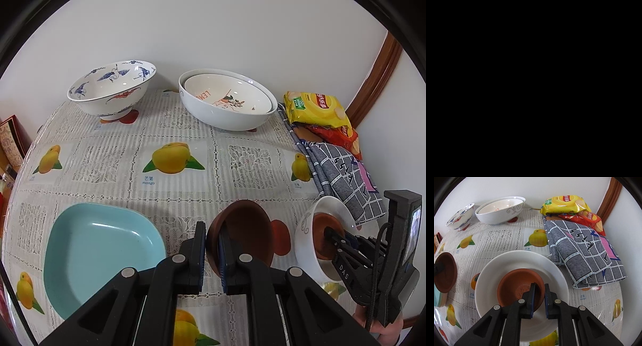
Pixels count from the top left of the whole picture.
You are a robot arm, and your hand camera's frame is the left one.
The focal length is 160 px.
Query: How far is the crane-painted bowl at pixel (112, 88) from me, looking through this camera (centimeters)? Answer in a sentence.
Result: As far as I can tell, the crane-painted bowl at pixel (112, 88) is 27.5 centimetres from the camera.
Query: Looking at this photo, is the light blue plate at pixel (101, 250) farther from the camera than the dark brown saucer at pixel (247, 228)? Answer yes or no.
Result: yes
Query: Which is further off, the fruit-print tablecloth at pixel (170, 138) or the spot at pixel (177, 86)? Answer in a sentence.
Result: Measured from the camera, the farther of the fruit-print tablecloth at pixel (170, 138) and the spot at pixel (177, 86) is the spot at pixel (177, 86).
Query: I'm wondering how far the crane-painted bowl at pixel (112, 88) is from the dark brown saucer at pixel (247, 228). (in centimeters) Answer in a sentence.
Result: The dark brown saucer at pixel (247, 228) and the crane-painted bowl at pixel (112, 88) are 39.0 centimetres apart.
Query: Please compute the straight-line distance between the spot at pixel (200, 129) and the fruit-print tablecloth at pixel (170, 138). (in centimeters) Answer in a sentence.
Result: The estimated distance from the fruit-print tablecloth at pixel (170, 138) to the spot at pixel (200, 129) is 6.1 centimetres.
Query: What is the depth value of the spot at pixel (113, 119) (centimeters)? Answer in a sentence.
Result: The depth at the spot at pixel (113, 119) is 26.2 centimetres.
